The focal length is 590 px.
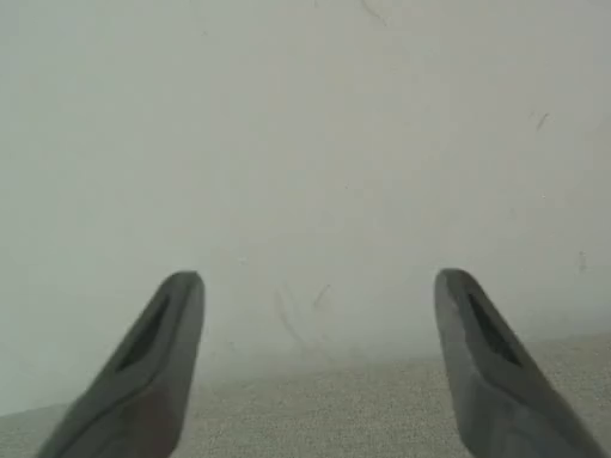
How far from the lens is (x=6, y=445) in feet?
1.380

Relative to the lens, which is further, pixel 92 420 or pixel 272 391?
pixel 272 391

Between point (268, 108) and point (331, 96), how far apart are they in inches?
1.93

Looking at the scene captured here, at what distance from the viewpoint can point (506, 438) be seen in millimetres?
73

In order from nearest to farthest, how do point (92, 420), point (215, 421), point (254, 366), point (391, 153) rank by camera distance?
1. point (92, 420)
2. point (215, 421)
3. point (391, 153)
4. point (254, 366)

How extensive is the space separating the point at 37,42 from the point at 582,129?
414 mm

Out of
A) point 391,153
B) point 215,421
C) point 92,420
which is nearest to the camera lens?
point 92,420

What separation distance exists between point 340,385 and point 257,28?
0.842ft

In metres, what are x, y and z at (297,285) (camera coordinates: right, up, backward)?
(-0.007, -0.049, -0.520)

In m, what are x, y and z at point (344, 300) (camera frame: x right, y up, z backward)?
(0.035, -0.063, -0.523)

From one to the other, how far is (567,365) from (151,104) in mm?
343

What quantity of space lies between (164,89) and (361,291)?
0.235 m

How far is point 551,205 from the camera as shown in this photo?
0.463 m

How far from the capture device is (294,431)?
360mm

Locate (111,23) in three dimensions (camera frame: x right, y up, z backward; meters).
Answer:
(-0.140, 0.149, -0.426)

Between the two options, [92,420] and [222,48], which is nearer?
[92,420]

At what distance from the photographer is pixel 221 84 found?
441mm

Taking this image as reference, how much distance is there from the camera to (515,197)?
46.3 cm

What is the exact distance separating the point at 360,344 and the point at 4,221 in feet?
1.072

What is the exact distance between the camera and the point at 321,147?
1.501ft

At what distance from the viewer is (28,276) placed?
1.754 feet

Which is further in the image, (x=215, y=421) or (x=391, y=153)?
(x=391, y=153)

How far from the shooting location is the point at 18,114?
46.4 centimetres
